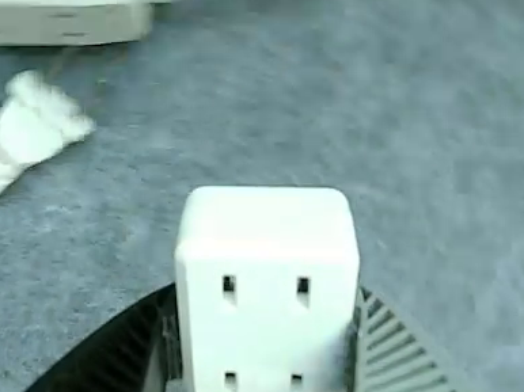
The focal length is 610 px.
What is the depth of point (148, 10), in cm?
16.8
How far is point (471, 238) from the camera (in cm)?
18.9
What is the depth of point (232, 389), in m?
0.127
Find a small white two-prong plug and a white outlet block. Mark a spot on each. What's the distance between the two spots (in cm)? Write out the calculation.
Small white two-prong plug: pixel (41, 120), depth ≈ 17.1 cm
White outlet block: pixel (268, 257), depth ≈ 11.1 cm
Offset in the image plane ≈ 6.9 cm
Depth offset = 17.1 − 11.1 = 6.0 cm
Distance = √(offset in the image plane² + depth offset²) = √(6.9² + 6.0²) = 9.1 cm
